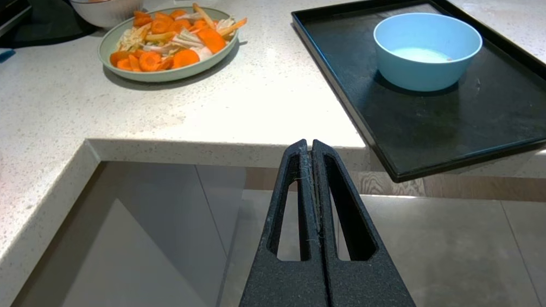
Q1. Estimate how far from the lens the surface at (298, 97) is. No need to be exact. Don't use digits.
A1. Forty-three centimetres

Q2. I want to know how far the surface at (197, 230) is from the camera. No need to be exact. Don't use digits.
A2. Eighty-one centimetres

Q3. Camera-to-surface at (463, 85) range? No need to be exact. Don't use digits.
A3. Forty-two centimetres

